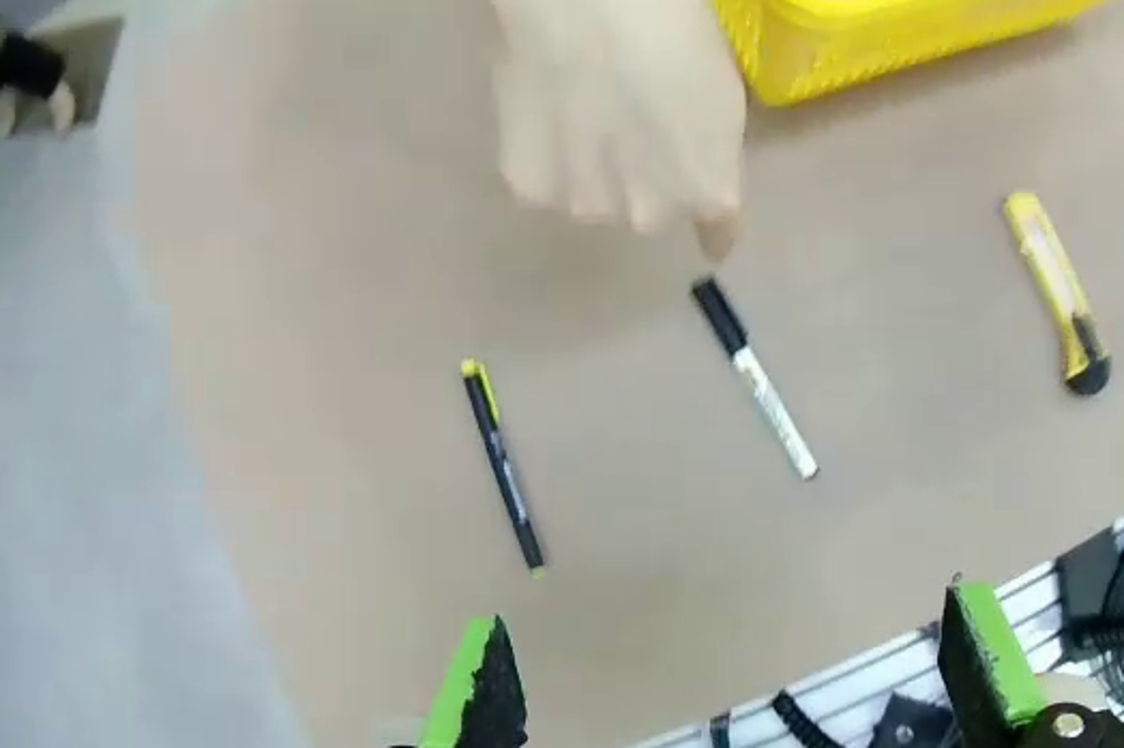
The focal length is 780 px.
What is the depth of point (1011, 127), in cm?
49.2
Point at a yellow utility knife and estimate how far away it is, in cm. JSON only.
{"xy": [1082, 350], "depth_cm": 47.2}
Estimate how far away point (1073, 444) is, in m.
0.479
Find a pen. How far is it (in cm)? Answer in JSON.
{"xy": [715, 307], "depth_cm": 46.1}
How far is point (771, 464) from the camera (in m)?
0.466
